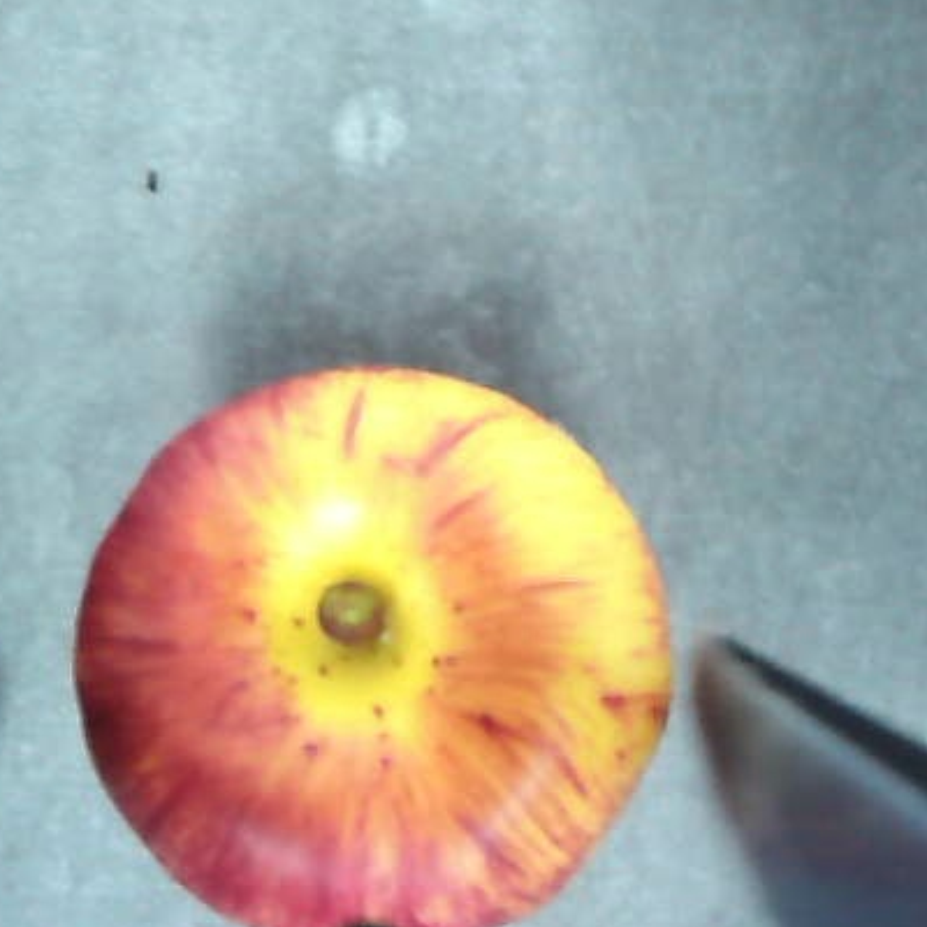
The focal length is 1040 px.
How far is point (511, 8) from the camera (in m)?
0.188
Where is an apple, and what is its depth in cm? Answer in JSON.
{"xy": [374, 650], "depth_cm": 11.0}
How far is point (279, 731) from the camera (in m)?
0.110
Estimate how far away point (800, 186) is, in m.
0.177
